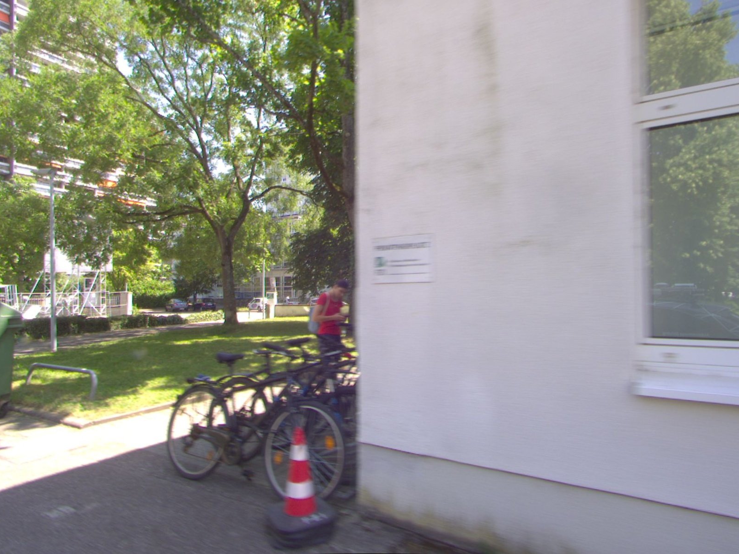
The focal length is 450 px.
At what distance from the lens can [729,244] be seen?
269 centimetres

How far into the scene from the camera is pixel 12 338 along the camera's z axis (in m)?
5.59

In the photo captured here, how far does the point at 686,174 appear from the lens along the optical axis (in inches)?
112

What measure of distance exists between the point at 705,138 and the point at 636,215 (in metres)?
1.09

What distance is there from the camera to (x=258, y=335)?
14980 mm

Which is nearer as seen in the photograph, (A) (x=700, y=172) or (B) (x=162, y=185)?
(A) (x=700, y=172)

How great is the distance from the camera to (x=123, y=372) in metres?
7.91

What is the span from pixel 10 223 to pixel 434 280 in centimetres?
1643

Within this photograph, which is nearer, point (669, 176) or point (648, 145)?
point (648, 145)

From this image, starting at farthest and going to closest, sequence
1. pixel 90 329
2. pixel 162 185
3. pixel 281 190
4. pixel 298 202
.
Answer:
pixel 298 202 > pixel 281 190 > pixel 90 329 > pixel 162 185

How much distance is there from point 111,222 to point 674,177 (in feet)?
57.3

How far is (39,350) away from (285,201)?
1473 centimetres

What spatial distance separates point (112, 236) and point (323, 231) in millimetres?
8804

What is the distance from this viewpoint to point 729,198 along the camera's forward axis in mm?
2726

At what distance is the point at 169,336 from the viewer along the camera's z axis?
15.7 meters

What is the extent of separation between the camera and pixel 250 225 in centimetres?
2446

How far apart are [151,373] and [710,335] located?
788 centimetres

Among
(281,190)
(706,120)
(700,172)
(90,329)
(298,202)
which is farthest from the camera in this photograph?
(298,202)

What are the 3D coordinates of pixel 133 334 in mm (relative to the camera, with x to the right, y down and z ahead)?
(-8633, 2036, 16437)

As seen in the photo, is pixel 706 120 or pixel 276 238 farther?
pixel 276 238

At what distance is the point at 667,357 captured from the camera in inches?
96.4

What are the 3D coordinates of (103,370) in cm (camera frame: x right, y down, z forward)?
(-490, 166, 828)

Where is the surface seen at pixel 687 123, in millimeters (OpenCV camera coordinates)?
(1694, -783, 2439)
